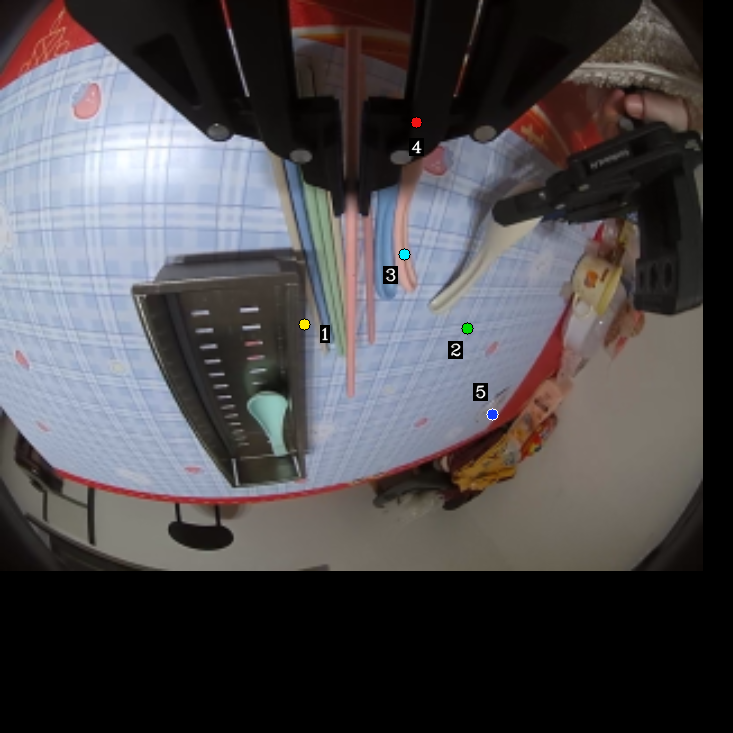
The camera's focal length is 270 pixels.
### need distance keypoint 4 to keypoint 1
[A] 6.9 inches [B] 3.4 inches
[A]

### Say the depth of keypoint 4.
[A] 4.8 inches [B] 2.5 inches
[B]

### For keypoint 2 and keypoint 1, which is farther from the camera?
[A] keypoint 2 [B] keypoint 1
[A]

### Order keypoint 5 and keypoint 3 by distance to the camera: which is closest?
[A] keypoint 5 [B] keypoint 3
[B]

